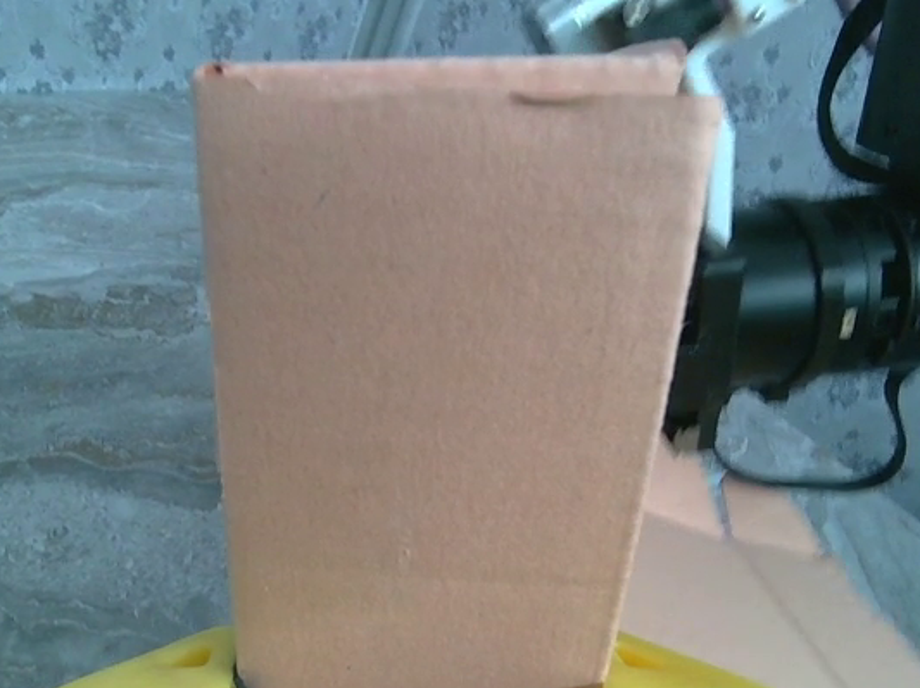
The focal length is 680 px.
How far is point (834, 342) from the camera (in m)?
0.196
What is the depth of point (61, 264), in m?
0.368
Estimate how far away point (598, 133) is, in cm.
5.1
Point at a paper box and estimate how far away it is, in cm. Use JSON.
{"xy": [453, 242], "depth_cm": 5.5}
